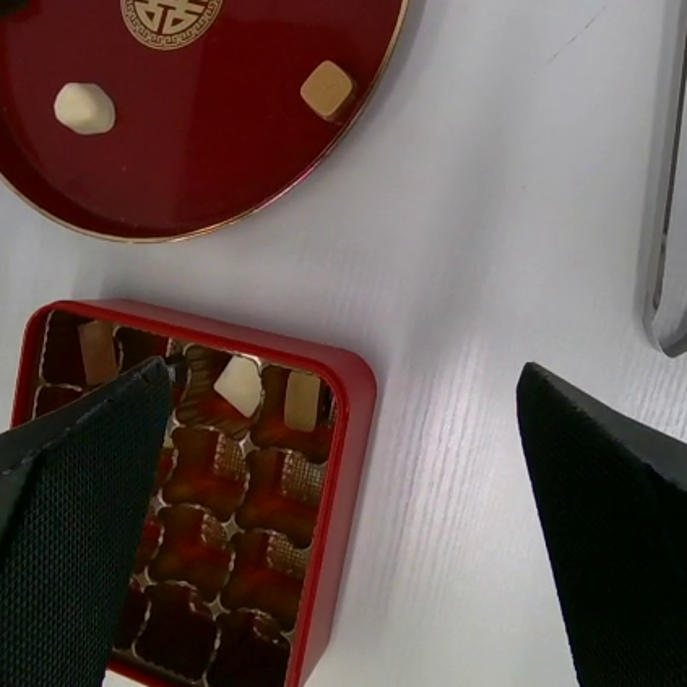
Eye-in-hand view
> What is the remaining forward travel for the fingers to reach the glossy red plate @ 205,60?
about 0.258 m
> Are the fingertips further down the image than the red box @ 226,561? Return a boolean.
false
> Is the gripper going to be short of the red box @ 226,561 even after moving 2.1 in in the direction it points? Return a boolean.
false
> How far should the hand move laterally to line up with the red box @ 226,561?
0.067 m left
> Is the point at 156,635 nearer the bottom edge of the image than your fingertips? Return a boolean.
true
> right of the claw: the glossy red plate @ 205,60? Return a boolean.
false
